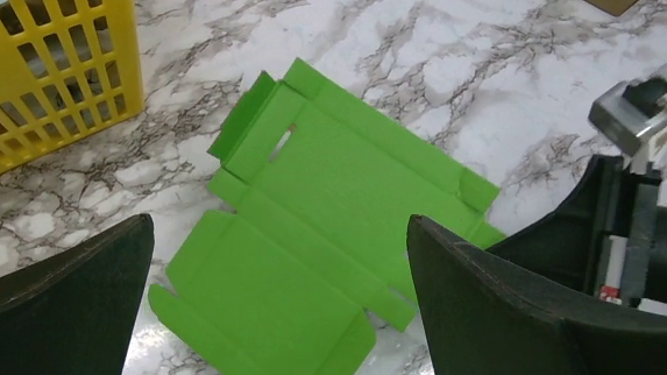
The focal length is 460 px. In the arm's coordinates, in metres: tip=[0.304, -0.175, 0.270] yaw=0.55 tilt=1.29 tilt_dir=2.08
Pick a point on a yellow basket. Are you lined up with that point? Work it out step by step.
Yellow basket: pixel (13, 92)
Going straight down, the gripper lands at: (255, 303)
Offset right in the image ≈ -0.166 m
Offset up in the image ≈ 0.123 m
Image right, in the arm's axes = (cos(yaw), sin(yaw)) = (cos(0.55), sin(0.55)) = (0.853, 0.523)
Image up, in the arm's axes = (-sin(yaw), cos(yaw)) = (-0.523, 0.853)
Move = offset right * image right + offset up * image up = -0.166 * (0.853, 0.523) + 0.123 * (-0.523, 0.853) = (-0.206, 0.018) m
New position = tip + move = (0.304, -0.175) + (-0.206, 0.018) = (0.098, -0.157) m
Length of the move = sqrt((-0.206)^2 + 0.018^2) = 0.207 m
Lined up (within 0.02 m)? 0.207 >= 0.02, so no
